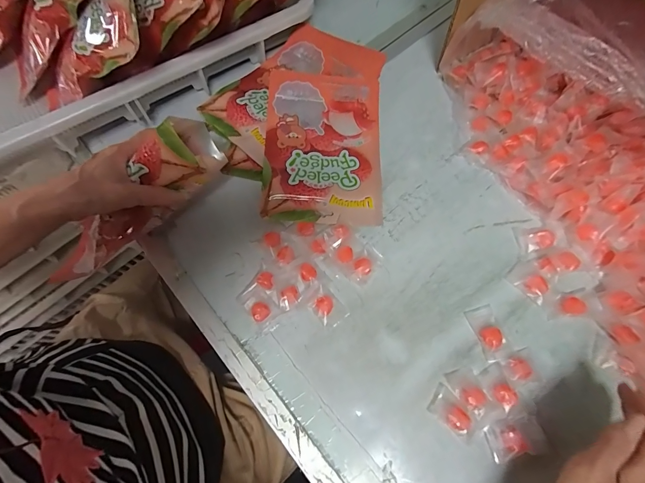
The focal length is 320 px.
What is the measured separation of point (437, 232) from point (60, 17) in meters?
0.537

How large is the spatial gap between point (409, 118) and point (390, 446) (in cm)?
42.4

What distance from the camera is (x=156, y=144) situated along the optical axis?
0.314m

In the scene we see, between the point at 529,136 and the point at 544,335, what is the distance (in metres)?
0.257

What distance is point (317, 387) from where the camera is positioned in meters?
0.354

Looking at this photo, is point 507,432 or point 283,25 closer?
point 507,432

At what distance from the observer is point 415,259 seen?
401 mm

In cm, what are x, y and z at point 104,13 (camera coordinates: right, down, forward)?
(-25.8, -27.1, 38.3)

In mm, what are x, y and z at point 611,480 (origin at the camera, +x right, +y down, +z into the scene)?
(218, 181, 244)

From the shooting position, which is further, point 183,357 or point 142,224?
point 183,357

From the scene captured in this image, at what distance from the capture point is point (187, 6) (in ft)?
1.203

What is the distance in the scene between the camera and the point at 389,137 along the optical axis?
1.515 feet

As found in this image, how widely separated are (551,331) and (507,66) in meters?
0.346

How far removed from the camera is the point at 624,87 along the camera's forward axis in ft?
1.123

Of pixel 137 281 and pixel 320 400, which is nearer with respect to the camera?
pixel 320 400

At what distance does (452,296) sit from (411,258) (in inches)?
2.58

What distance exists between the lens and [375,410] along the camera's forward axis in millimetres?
345

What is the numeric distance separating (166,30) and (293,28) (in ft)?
0.658

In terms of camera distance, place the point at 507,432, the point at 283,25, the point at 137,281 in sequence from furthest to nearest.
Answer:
the point at 137,281 → the point at 283,25 → the point at 507,432

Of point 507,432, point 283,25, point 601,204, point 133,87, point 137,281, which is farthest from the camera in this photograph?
point 137,281

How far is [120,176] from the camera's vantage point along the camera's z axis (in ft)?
1.060

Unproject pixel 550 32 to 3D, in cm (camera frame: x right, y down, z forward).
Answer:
(25.2, -23.2, 35.8)

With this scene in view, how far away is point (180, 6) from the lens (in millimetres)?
367
